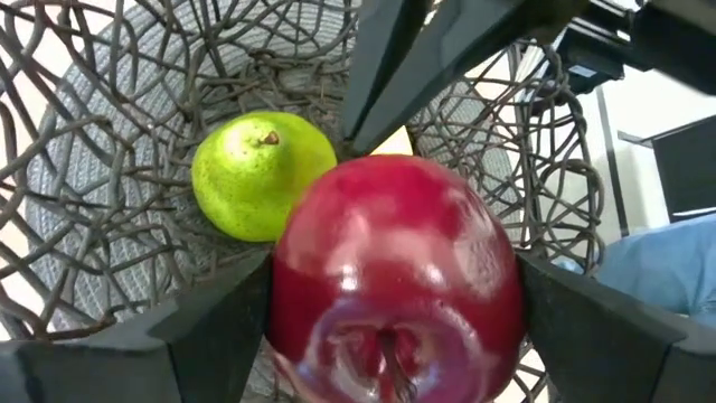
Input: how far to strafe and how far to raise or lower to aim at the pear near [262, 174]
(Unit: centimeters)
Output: 5.6 centimeters to the left; 1.2 centimeters up
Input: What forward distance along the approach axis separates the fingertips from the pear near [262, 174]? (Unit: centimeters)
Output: 6.6 centimeters
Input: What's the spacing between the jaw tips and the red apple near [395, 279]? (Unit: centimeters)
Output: 2.9 centimeters
